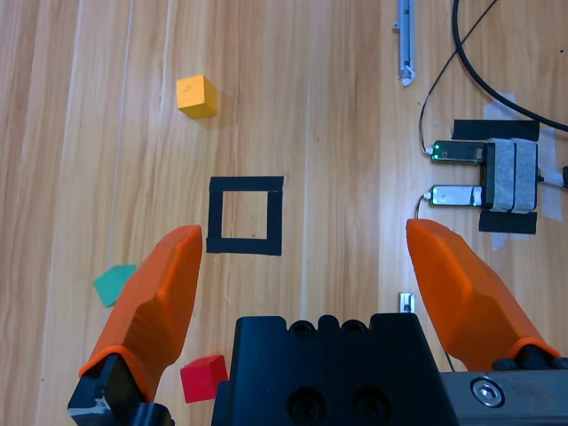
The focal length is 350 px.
Q1. the depth at point (505, 273)? Round it.
A1. 0.38 m.

Q2. Estimate the camera's range to the green cube at (114, 284). Round it.
A2. 0.45 m.

Q3. What depth does the camera see the red cube at (202, 377) at? Round it.
A3. 0.40 m.

Q4. What's the depth of the tape square at (245, 244) in this frame? Round it.
A4. 0.45 m.

Q5. Work out how far the yellow cube at (197, 96) is from the camera's viewpoint. Round it.
A5. 0.45 m.

Q6. How far away does point (185, 124) sit from the point where this was shot? Round it.
A6. 0.49 m.

Q7. what is distance of point (525, 336) to the camera
Round it.
A7. 0.08 m.

Q8. The yellow cube at (197, 96) and point (505, 273): distance? Round it.
A8. 0.42 m.

